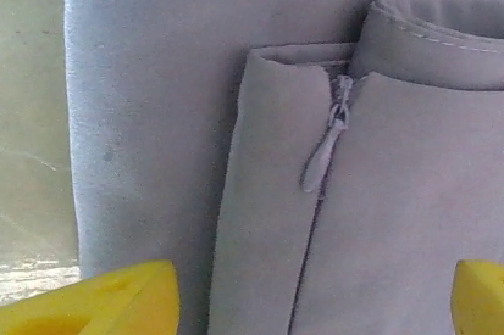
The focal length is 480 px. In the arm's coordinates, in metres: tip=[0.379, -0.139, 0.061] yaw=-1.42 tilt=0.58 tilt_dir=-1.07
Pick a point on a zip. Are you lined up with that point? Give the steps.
Zip: at (325, 146)
Where the gripper would land: (262, 232)
Gap right in the image ≈ 0.015 m
Gap up in the image ≈ 0.020 m
Image right, in the arm's axes = (cos(yaw), sin(yaw)) = (cos(-1.42), sin(-1.42)) = (0.150, -0.989)
Image up, in the arm's axes = (-sin(yaw), cos(yaw)) = (0.989, 0.150)
Move = gap right × image right + gap up × image up = 0.015 × (0.150, -0.989) + 0.020 × (0.989, 0.150) = (0.022, -0.012) m
Goal = tip + move = (0.379, -0.139) + (0.022, -0.012) = (0.401, -0.151) m
Length of the move = √(0.022² + (-0.012)²) = 0.025 m
Lined up (within 0.02 m)? 0.025 ≥ 0.02, so no
